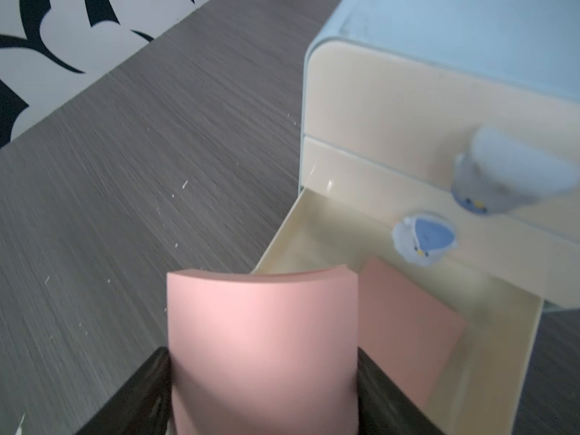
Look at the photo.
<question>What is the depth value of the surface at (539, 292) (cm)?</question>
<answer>14.9 centimeters.</answer>
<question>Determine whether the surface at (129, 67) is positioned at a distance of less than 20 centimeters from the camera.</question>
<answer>No.</answer>
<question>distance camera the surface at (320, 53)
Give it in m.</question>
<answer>0.104 meters.</answer>
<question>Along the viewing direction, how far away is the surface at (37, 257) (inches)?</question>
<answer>9.2 inches.</answer>
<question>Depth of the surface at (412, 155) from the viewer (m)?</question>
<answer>0.120 meters.</answer>
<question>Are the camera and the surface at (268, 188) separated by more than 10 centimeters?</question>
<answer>Yes.</answer>
